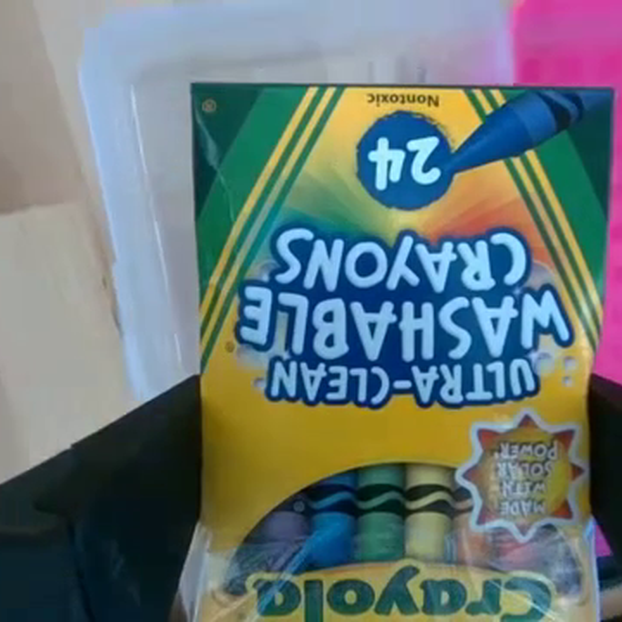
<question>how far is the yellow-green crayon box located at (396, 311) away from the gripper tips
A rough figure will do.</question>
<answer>0.03 m from the fingertips.</answer>
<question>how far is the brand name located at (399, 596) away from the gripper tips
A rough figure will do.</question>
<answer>0.03 m from the fingertips.</answer>
